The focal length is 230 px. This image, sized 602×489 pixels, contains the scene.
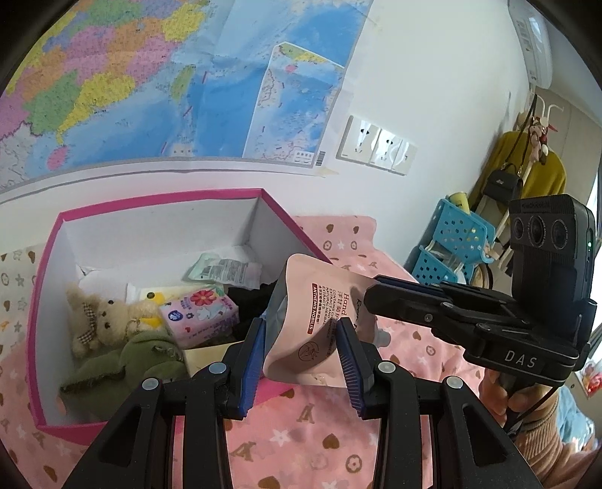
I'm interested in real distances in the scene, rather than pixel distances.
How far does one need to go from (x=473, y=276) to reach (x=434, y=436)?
1.178 m

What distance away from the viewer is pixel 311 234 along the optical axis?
442 mm

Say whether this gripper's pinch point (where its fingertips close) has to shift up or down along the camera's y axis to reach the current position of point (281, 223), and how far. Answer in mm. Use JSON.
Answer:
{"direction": "up", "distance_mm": 88}

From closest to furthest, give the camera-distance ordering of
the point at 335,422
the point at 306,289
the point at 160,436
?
the point at 160,436 < the point at 306,289 < the point at 335,422

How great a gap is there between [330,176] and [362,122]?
4.83 inches

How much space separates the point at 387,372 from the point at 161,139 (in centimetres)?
32.0

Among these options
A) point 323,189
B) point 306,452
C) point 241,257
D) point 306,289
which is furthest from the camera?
point 323,189

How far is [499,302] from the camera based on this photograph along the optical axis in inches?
4.85

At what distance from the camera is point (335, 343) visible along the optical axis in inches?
4.68

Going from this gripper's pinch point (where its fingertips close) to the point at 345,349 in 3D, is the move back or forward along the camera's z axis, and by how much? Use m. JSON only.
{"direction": "back", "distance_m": 0.034}

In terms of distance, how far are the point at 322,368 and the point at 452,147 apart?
2.573 ft

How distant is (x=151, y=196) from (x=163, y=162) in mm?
52

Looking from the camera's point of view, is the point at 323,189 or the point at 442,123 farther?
the point at 442,123

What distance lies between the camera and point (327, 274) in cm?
12.8

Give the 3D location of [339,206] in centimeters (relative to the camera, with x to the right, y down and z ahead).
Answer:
(8.0, -12.3, 48.0)

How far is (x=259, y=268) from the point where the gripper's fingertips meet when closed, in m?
0.217

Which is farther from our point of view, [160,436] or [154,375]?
[154,375]

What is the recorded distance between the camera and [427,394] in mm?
65

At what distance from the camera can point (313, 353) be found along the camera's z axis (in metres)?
0.113

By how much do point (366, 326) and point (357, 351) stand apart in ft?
0.169

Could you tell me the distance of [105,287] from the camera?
8.75 inches

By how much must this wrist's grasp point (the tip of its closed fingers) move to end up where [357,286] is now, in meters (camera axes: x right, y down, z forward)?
(0.033, -0.022, 0.006)

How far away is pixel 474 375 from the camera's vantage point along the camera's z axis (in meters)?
0.290

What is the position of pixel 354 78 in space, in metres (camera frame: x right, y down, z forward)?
(0.087, -0.308, 0.287)

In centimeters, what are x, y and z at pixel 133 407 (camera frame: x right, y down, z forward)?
(-5.5, 4.6, 4.9)

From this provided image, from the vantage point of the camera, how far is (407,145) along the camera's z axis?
45.5 centimetres
